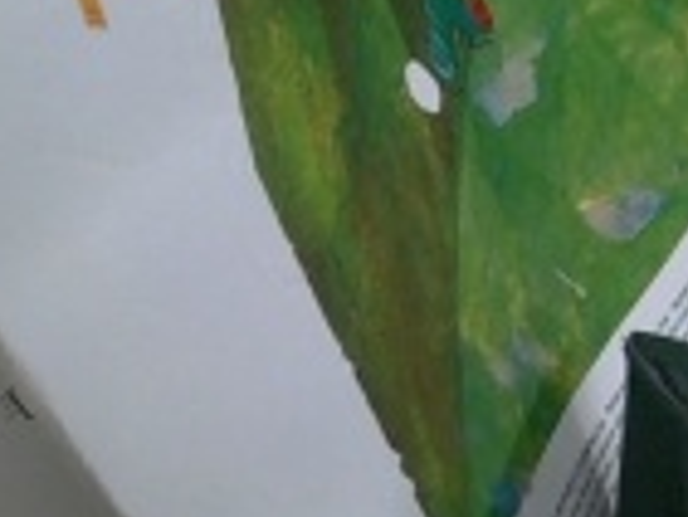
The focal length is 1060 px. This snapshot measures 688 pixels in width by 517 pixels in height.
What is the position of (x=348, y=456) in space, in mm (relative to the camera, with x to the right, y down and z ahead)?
(0, 15, 78)

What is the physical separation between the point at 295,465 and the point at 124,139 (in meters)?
0.025

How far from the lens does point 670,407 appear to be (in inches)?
3.42

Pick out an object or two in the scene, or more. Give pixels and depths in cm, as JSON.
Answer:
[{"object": "cover", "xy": [309, 221], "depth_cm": 7.9}]

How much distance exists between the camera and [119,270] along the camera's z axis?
64 millimetres

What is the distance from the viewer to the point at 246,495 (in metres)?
0.069

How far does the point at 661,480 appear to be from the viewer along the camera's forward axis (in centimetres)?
8.9

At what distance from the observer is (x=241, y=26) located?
0.252ft

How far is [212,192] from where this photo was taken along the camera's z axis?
0.072 meters

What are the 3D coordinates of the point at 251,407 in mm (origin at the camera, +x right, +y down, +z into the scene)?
(-6, 10, 70)

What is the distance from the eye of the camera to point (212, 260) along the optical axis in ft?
0.230

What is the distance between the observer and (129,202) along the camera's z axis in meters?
0.066

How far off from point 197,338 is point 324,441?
14 millimetres
